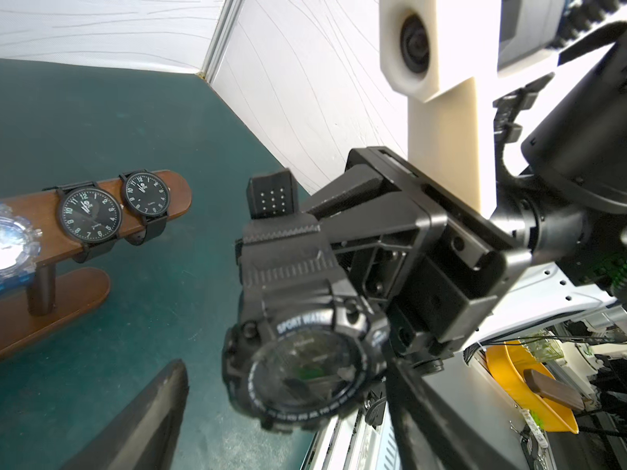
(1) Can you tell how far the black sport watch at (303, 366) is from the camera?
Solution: Estimated at 8.0 centimetres.
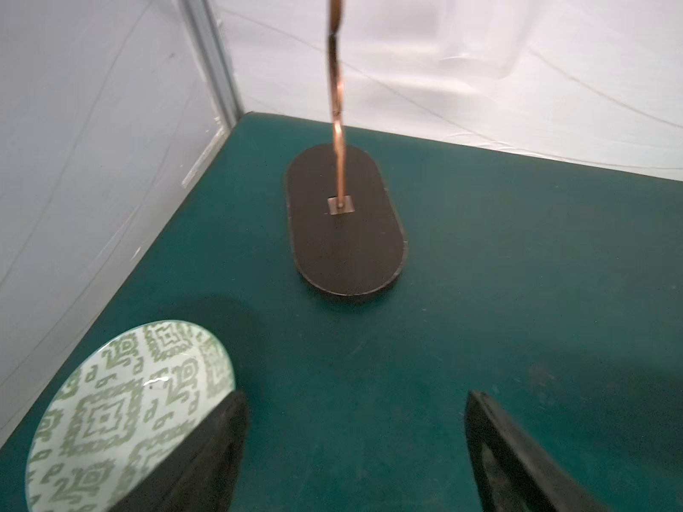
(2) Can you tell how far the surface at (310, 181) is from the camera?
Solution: Estimated at 33.6 centimetres.
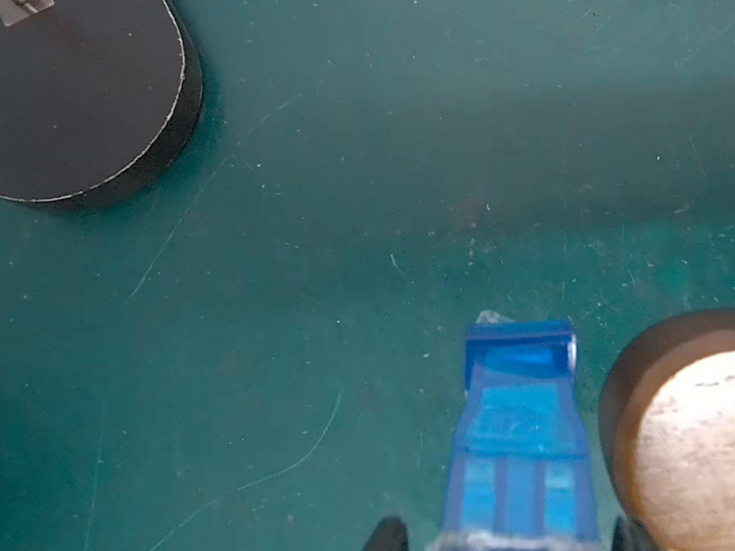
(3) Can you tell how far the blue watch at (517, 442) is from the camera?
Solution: Estimated at 8.2 centimetres.
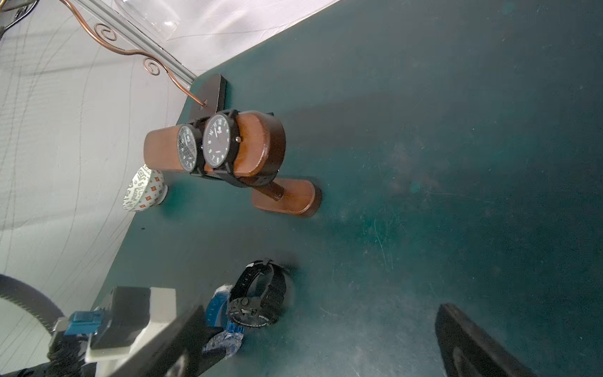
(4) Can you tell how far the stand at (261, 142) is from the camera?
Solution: Estimated at 17.3 centimetres.
